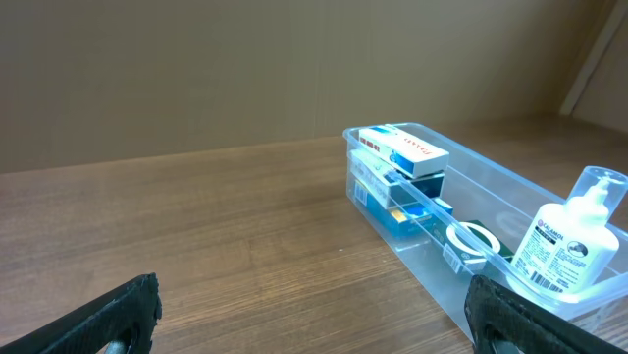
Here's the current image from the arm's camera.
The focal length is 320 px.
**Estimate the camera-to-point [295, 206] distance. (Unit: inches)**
17.8 inches.

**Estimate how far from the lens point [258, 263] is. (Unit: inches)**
13.9 inches.

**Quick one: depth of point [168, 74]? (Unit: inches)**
20.3 inches.

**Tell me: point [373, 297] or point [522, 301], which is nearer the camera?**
Point [522, 301].

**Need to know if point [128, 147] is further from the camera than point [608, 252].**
Yes.

